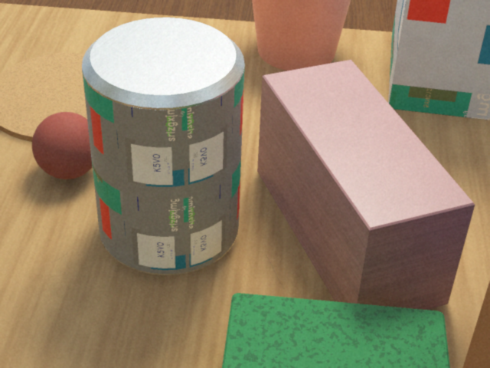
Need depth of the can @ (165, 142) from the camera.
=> around 37.7 centimetres
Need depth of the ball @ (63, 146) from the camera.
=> around 46.5 centimetres
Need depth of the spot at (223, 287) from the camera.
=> around 43.0 centimetres
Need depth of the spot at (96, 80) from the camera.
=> around 37.5 centimetres
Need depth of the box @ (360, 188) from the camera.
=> around 38.8 centimetres
